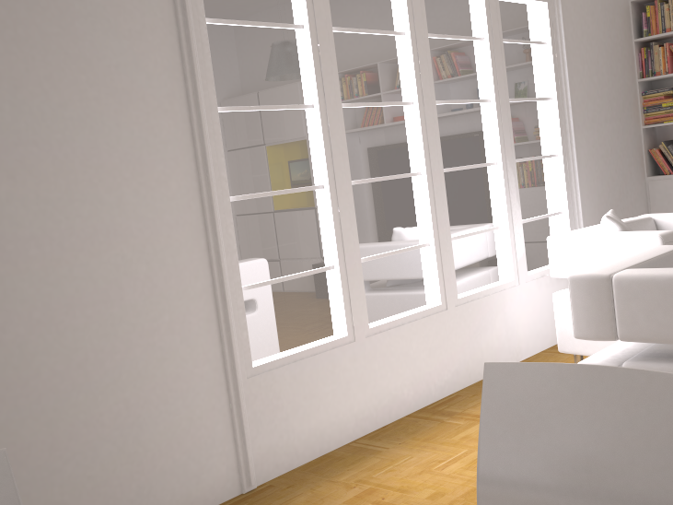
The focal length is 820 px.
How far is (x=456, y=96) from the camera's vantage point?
195 inches

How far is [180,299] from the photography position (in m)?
3.45

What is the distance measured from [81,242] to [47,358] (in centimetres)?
44

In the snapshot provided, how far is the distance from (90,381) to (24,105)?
1.06 meters

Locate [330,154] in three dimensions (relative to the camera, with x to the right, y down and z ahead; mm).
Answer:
(-27, -494, 4111)

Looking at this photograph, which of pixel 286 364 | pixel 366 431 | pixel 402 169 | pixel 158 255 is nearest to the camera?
pixel 158 255

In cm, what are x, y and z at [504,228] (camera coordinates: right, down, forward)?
(109, -16, 529)

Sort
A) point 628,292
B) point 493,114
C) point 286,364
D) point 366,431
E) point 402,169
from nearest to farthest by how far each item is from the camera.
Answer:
1. point 628,292
2. point 286,364
3. point 366,431
4. point 402,169
5. point 493,114

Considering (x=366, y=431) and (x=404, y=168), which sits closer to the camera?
(x=366, y=431)

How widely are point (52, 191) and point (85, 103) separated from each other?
14.5 inches

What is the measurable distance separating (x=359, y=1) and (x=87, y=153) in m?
1.88

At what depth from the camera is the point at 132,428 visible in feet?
10.7

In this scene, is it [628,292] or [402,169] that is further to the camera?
[402,169]

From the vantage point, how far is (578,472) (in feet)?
4.98

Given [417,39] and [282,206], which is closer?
[282,206]

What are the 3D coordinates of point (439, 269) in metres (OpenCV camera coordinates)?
(0.60, 0.10, 4.73)

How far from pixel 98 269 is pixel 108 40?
90 cm

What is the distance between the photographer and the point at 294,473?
3.82 meters

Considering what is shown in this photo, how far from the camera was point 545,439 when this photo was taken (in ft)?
5.15

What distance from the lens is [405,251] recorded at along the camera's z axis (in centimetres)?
457

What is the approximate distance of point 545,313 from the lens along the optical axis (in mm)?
5557

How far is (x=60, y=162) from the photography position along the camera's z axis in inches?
121

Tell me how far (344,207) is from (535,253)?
195 cm
